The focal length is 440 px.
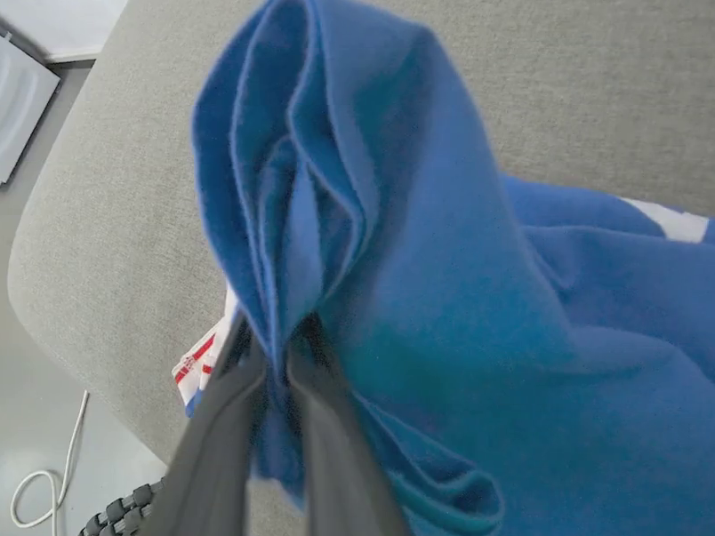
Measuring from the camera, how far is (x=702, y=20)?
0.601ft

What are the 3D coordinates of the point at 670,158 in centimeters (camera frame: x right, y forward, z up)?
(10.7, 17.1, 3.8)

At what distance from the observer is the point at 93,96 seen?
1.560ft

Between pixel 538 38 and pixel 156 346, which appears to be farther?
pixel 156 346

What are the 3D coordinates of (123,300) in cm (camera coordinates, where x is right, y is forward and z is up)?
(-17.3, 30.1, -2.4)

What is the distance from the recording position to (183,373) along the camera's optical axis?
24.5cm

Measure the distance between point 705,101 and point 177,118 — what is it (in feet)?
1.061

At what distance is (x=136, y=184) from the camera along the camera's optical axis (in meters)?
0.339

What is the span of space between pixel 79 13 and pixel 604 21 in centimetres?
95.3

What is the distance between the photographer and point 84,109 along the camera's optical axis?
1.545ft

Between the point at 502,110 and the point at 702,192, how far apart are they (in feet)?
0.261

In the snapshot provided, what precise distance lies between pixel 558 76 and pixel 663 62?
35 mm

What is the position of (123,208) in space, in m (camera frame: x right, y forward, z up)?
(-0.192, 0.337, 0.050)

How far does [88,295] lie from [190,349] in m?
0.145

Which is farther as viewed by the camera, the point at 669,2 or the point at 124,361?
the point at 124,361

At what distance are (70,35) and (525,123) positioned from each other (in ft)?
3.420

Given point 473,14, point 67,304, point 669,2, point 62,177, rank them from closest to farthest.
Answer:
1. point 669,2
2. point 473,14
3. point 67,304
4. point 62,177

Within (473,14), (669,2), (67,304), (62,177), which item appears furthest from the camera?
(62,177)

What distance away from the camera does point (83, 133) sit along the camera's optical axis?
0.444 m

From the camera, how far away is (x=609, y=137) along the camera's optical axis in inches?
7.15

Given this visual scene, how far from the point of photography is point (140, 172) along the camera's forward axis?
341mm

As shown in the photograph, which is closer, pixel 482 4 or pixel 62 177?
pixel 482 4

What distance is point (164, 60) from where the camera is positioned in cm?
40.7
